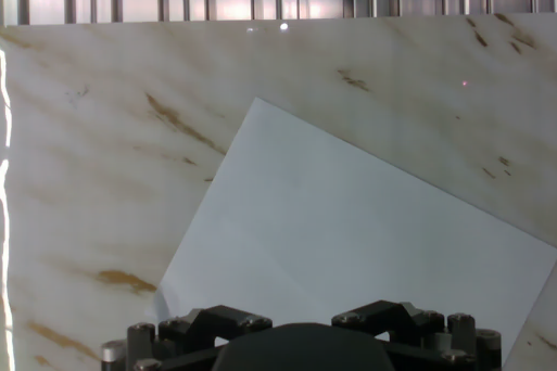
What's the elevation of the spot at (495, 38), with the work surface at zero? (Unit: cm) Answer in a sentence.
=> It's 0.0 cm up.
